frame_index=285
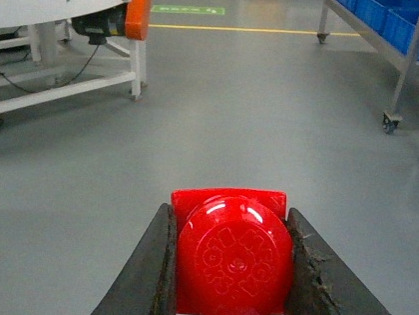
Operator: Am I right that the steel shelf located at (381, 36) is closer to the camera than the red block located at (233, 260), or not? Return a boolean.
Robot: False
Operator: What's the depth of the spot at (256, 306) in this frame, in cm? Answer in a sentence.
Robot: Its depth is about 8.6 cm.
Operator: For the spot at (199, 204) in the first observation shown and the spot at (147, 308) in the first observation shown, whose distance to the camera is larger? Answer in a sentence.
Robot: The spot at (199, 204) in the first observation shown is further away.
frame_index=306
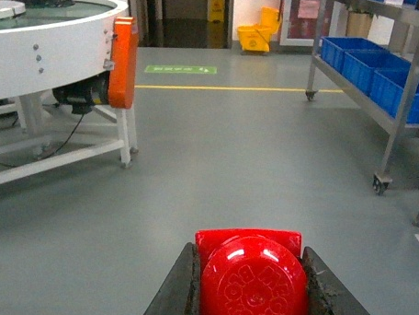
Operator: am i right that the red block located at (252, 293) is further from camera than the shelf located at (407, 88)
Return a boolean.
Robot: False
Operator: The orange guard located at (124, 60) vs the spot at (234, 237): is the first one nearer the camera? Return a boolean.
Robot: False
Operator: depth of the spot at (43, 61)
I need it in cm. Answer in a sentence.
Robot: The depth is 150.5 cm.
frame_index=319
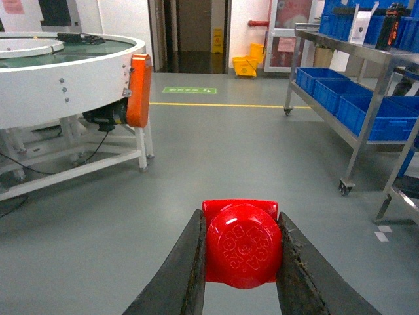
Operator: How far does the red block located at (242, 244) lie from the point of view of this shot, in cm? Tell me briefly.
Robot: Around 8.4 cm.
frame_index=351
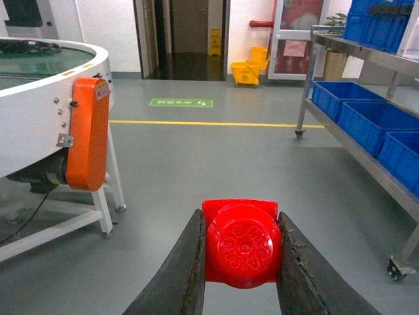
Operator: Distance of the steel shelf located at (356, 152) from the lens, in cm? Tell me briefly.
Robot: Roughly 151.9 cm.
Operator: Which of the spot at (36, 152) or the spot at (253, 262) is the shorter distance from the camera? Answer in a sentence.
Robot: The spot at (253, 262) is nearer the lens.
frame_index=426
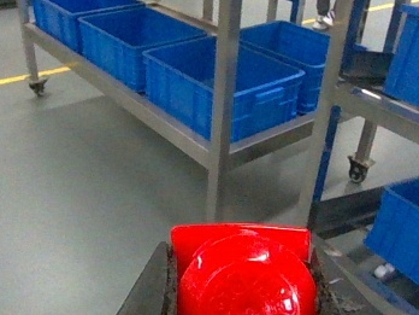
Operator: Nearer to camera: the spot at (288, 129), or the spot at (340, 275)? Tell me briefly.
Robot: Going with the spot at (340, 275).
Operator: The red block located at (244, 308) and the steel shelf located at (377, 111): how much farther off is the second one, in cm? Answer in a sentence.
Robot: My estimate is 89.5 cm.
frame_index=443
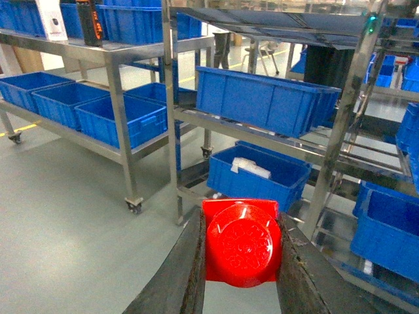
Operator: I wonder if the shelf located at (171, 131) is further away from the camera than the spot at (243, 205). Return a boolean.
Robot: True
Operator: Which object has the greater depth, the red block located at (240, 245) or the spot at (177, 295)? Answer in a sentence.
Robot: The red block located at (240, 245) is more distant.
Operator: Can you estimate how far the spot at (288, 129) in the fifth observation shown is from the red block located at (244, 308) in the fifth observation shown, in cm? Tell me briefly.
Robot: Looks like 143.7 cm.
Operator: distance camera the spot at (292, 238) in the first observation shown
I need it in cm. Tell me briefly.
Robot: About 8.9 cm.
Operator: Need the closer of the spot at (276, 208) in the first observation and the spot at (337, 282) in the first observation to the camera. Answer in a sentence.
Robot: The closer one is the spot at (337, 282) in the first observation.
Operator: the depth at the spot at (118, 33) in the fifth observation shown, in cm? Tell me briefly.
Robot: Roughly 204.3 cm from the viewpoint.
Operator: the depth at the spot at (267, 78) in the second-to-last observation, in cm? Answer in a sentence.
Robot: The camera is 161.7 cm from the spot at (267, 78) in the second-to-last observation.
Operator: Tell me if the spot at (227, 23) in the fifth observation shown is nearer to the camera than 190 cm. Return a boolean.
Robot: True
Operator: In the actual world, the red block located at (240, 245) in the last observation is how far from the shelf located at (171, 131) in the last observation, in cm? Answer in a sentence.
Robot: It's about 111.7 cm.
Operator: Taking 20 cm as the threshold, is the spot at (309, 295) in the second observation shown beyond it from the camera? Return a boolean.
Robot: False
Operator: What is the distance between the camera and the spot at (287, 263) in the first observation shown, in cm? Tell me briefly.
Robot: Maybe 8.8 cm.
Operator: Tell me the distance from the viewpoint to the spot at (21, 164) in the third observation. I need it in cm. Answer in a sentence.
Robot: That's 173.9 cm.
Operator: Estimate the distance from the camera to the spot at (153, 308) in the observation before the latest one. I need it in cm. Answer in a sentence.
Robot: The camera is 7.5 cm from the spot at (153, 308) in the observation before the latest one.
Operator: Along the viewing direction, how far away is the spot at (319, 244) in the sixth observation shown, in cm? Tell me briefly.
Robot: Depth: 139.1 cm.
